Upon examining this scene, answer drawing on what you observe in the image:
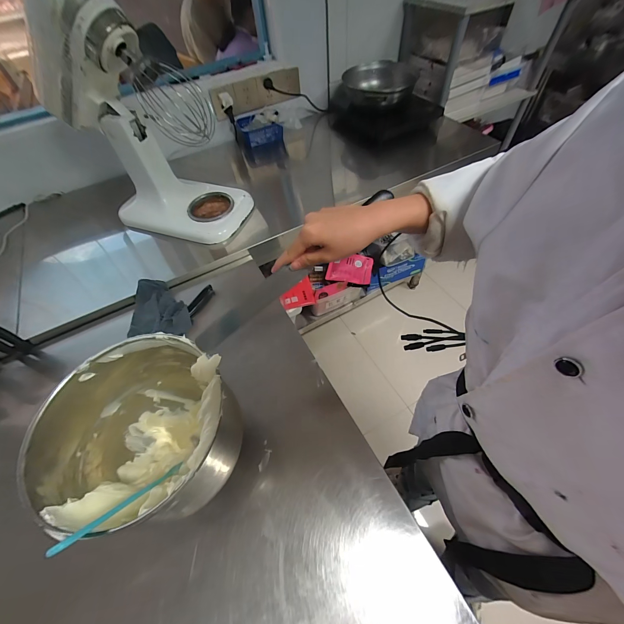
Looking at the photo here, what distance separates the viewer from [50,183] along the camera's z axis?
0.969 metres

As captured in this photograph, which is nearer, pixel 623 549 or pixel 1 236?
pixel 623 549

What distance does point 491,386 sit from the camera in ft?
0.785

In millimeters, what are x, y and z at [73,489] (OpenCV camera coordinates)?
(-299, 223, 365)

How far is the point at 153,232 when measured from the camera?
33.78 inches

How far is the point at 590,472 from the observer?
0.651 feet

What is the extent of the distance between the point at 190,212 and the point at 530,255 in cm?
82.6

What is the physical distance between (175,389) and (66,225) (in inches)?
38.85

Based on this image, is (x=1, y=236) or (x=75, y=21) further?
(x=1, y=236)

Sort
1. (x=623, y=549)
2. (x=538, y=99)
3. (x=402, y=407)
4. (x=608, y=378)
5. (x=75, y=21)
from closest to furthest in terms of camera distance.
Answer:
(x=608, y=378) → (x=623, y=549) → (x=75, y=21) → (x=402, y=407) → (x=538, y=99)

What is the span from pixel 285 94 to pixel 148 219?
695 millimetres

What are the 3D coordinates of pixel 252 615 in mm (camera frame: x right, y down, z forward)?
(-80, 409, 392)

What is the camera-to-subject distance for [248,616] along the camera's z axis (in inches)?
15.40

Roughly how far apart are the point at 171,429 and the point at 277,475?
0.196 metres

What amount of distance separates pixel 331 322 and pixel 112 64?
1191 mm

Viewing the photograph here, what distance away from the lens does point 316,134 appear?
3.770 ft

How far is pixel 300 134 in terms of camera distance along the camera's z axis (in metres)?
1.279

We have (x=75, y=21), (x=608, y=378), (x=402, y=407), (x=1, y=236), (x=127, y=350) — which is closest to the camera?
(x=608, y=378)

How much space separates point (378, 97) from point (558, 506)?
3.686 feet

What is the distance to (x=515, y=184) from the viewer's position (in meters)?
0.251

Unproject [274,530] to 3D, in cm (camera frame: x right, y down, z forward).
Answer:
(-5.7, 33.7, 44.9)

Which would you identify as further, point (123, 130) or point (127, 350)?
point (123, 130)

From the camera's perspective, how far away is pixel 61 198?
3.348 feet
